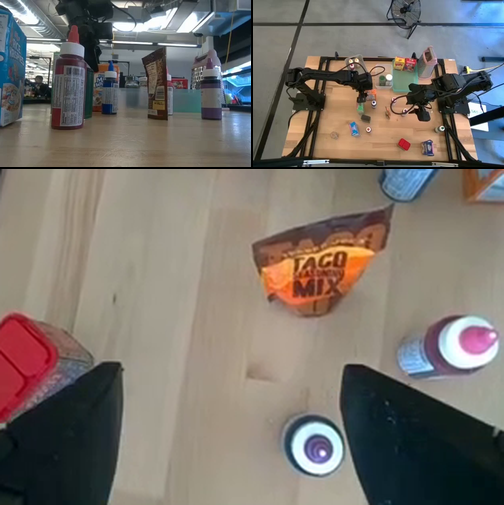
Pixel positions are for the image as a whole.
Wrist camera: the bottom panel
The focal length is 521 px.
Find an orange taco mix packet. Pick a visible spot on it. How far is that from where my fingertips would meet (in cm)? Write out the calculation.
Where the fingertips would meet: pixel (238, 386), depth: about 10.9 cm
Orange taco mix packet: pixel (319, 261), depth: about 31.9 cm
Ahead = object depth - fingertip depth = 31.9 - 10.9 = 21.0 cm
Right of the fingertips: about 7.0 cm
Down from the fingertips: about -4.1 cm
Distance = sqrt(ahead^2 + right^2 + down^2) = sqrt(21.0^2 + 7.0^2 + (-4.1)^2) = 22.5 cm
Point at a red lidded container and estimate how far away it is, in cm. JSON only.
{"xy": [7, 369], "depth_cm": 33.1}
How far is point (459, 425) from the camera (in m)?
0.076
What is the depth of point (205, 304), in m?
0.403
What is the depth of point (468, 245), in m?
0.383
